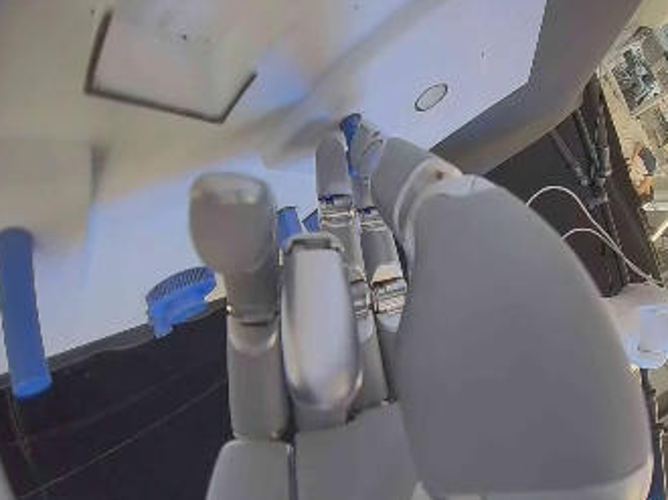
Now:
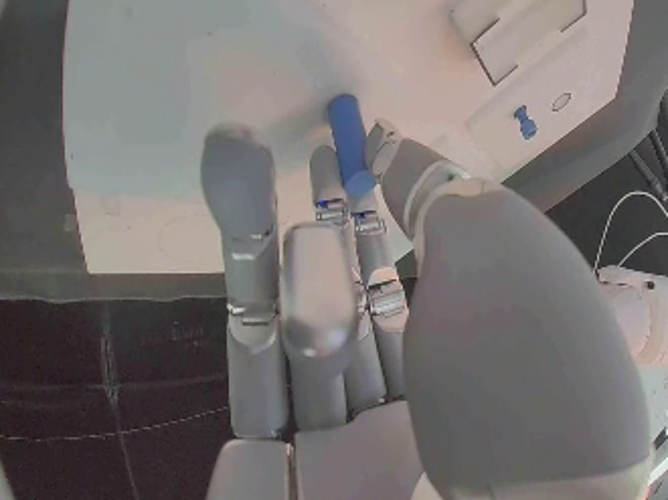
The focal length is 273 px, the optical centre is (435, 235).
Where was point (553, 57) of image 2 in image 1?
[397, 32]
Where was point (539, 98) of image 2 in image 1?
[388, 97]
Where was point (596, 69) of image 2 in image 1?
[494, 47]
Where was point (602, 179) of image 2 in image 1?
[516, 158]
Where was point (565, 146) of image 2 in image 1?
[461, 139]
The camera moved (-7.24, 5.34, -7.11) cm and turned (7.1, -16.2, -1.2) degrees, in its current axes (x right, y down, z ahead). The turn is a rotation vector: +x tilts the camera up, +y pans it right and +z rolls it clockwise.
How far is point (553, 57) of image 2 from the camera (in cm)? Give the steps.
Match in image 1: (397, 32)
Lens distortion: too large to triangulate
Depth ≈ 17.4 cm
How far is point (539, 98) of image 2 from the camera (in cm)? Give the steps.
Match in image 1: (388, 97)
Lens distortion: too large to triangulate
Depth ≈ 21.1 cm
